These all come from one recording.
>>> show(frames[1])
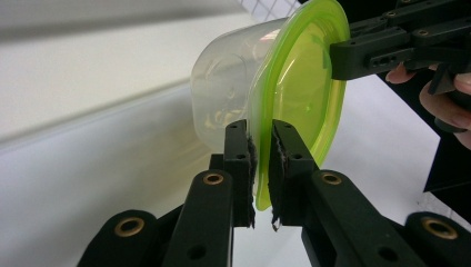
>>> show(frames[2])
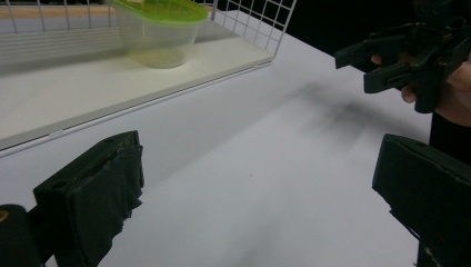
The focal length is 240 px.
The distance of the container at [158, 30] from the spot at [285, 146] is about 180 mm.
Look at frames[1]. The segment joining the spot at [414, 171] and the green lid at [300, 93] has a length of 294 mm.
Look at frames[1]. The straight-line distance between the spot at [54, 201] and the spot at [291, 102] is 161 mm.
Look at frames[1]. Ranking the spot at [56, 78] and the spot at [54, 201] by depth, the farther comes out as the spot at [56, 78].
